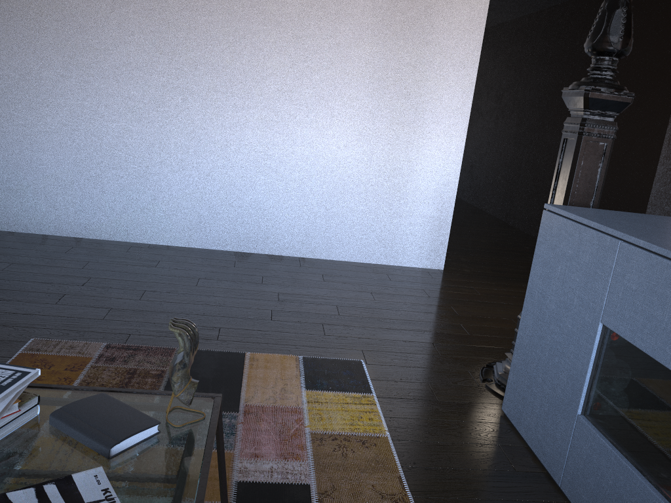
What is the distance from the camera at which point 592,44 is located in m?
2.19

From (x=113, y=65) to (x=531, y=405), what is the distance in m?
3.27

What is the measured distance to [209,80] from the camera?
3.87 meters

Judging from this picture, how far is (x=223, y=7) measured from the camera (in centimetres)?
376

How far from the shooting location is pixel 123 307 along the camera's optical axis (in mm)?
2893

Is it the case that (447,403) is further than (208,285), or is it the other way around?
(208,285)

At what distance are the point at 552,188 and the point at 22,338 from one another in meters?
2.29

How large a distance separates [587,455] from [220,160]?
304 centimetres

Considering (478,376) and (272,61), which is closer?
(478,376)

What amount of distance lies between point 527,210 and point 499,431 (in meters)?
4.67

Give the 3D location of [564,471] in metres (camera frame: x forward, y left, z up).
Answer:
(1.81, -0.71, -0.68)

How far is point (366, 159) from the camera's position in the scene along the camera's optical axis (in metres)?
4.11

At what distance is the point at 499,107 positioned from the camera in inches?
294

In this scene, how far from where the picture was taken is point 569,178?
7.48 feet

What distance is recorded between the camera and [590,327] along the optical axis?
174 cm

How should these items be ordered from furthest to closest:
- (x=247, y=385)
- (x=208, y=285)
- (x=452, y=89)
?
1. (x=452, y=89)
2. (x=208, y=285)
3. (x=247, y=385)

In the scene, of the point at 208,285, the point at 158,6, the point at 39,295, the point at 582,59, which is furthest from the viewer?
the point at 582,59

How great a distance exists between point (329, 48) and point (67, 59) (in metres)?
1.70

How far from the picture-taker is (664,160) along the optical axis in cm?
435

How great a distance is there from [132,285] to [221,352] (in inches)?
38.6

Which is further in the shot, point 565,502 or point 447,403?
point 447,403

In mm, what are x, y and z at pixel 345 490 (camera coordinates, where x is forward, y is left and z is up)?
(1699, -28, -687)

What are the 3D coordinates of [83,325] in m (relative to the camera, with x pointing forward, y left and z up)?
(2.63, 1.14, -0.32)
